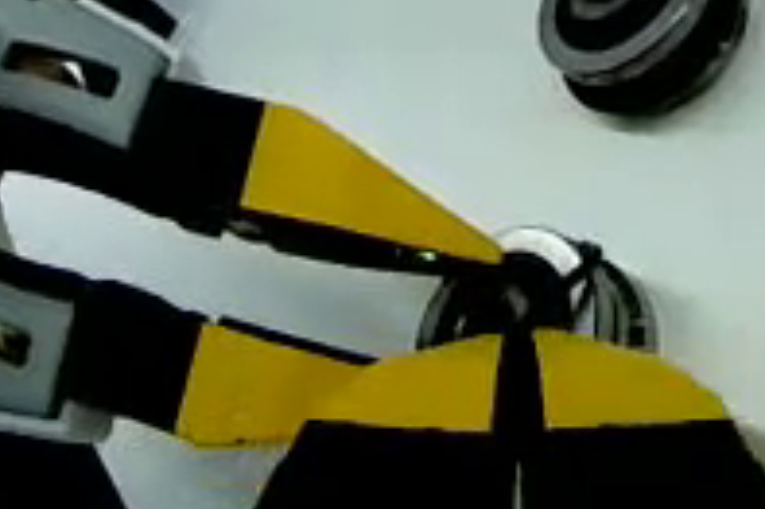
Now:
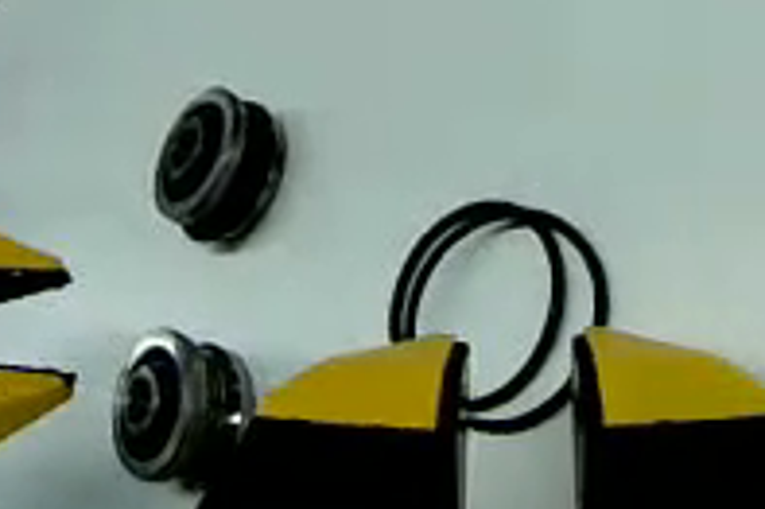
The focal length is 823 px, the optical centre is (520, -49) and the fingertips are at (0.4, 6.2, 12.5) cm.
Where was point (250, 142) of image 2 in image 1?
out of view
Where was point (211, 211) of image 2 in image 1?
[639, 75]
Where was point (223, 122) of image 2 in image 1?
out of view
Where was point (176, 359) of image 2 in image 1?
[562, 273]
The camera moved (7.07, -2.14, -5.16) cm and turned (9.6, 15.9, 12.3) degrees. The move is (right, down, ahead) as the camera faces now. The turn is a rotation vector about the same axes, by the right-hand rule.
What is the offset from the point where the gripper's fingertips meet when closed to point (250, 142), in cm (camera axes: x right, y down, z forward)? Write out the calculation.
Same point in image 1: out of view, so can't triangulate
Depth: about 21.0 cm
Right of the camera: about -7.3 cm
Down from the camera: about 5.2 cm
Offset = (right, down, depth) - fingertips = (-7.3, 5.2, 21.0) - (0.4, 6.2, 12.5) = (-7.7, -1.0, 8.5) cm
Between the fingers? no
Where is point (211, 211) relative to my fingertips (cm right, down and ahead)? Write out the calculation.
Same point in image 1: (639, 75)
Lens distortion: too large to triangulate
Depth: about 20.2 cm
Right of the camera: about -8.3 cm
Down from the camera: about 7.0 cm
Offset = (right, down, depth) - fingertips = (-8.3, 7.0, 20.2) - (0.4, 6.2, 12.5) = (-8.7, 0.8, 7.7) cm
Between the fingers? no
